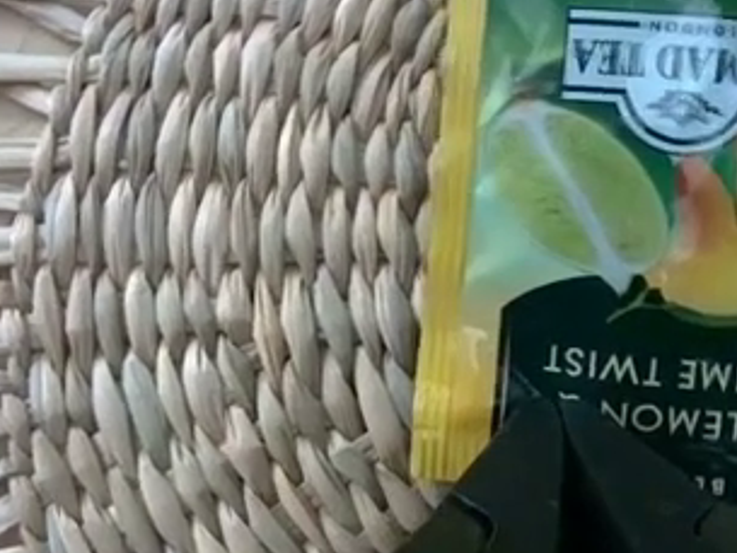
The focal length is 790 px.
Prompt: How far does the camera sit from point x=680, y=435? Measure in cm.
Response: 10.8 cm.

Prompt: the depth at point x=689, y=505? Measure in cm.
Response: 6.8 cm.

Prompt: whether point x=221, y=177 is farther from the viewer than point x=486, y=421
(yes/no)
Response: Yes.

Prompt: How far from the camera would you say point x=421, y=191 is? Measure in cm.
Response: 12.8 cm.

Prompt: I want to know how far point x=581, y=312 is from the camera. Measure in cm.
Response: 11.2 cm.

